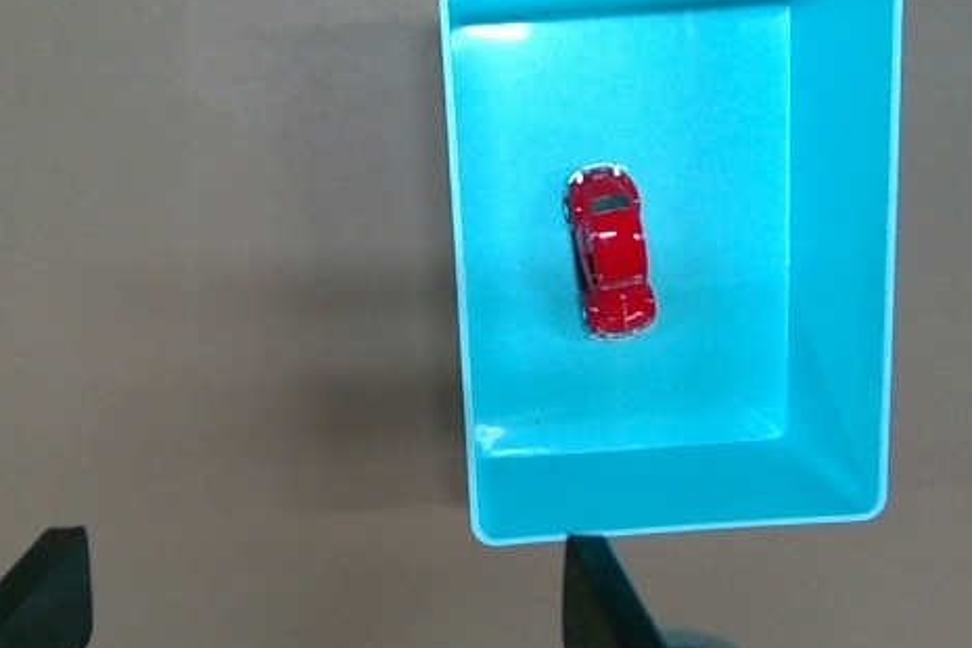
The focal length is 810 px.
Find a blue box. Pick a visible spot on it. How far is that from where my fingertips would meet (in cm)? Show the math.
Where the fingertips would meet: at (334, 554), depth ≈ 16.4 cm
Blue box: at (732, 78), depth ≈ 52.4 cm
Forward = object depth - fingertip depth = 52.4 - 16.4 = 36.0 cm
Right of the fingertips ≈ 23.5 cm
Down from the fingertips ≈ -17.8 cm
Straight-line distance = √(forward² + right² + down²) = √(36.0² + 23.5² + (-17.8)²) = 46.5 cm
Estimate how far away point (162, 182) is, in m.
0.539
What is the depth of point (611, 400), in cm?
55.9
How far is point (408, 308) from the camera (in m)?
0.551
